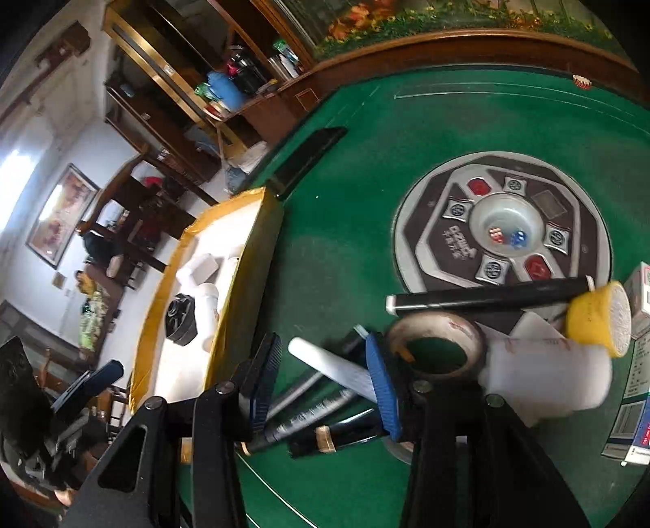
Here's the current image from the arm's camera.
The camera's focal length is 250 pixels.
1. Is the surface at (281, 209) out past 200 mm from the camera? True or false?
True
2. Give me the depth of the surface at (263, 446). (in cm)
15.4
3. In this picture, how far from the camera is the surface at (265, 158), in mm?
432
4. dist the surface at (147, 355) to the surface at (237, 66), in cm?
186.8
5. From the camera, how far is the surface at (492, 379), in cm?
10.7
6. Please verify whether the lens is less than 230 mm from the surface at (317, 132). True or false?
False
